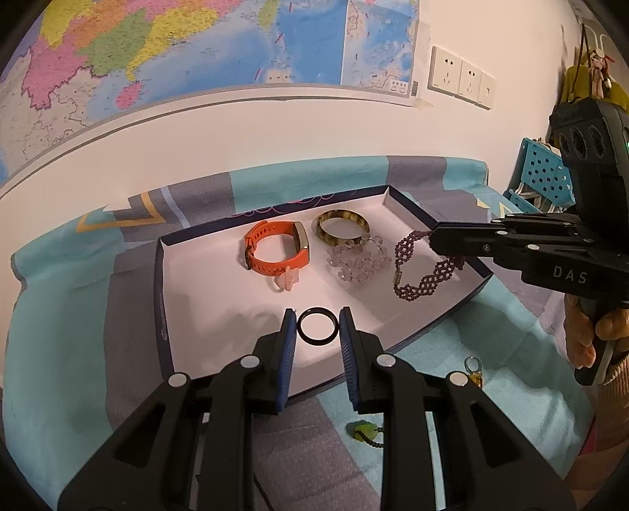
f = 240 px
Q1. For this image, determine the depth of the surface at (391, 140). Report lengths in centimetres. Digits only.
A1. 36.9

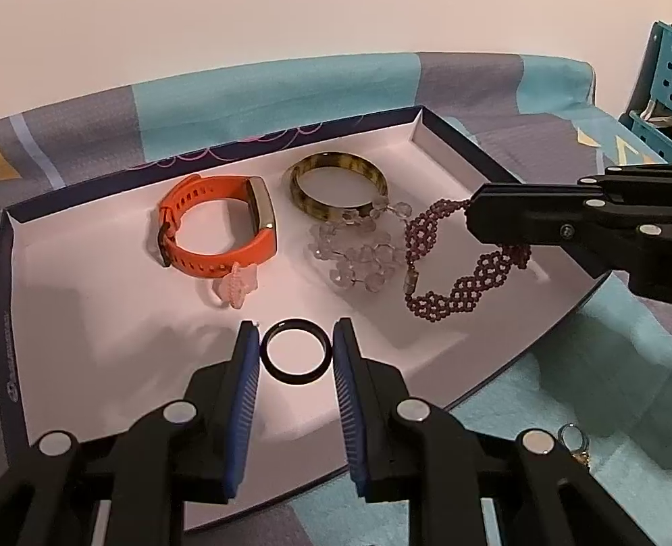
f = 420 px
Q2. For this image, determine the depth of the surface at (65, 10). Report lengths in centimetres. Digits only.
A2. 18.7

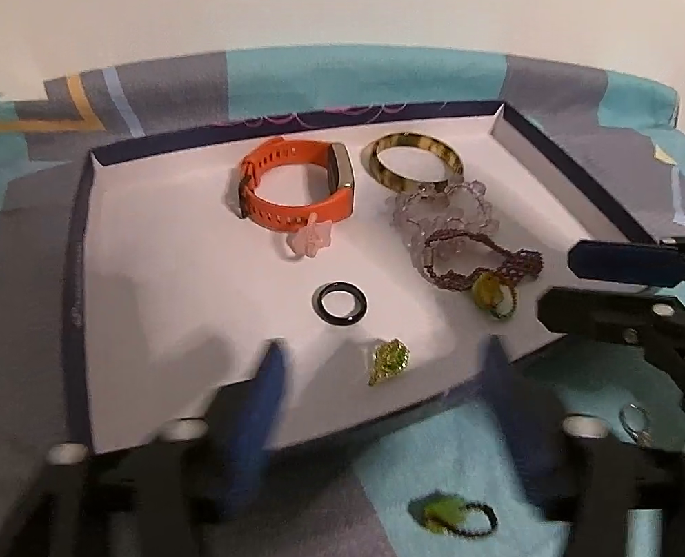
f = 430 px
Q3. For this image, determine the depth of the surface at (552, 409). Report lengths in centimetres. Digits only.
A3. 8.5

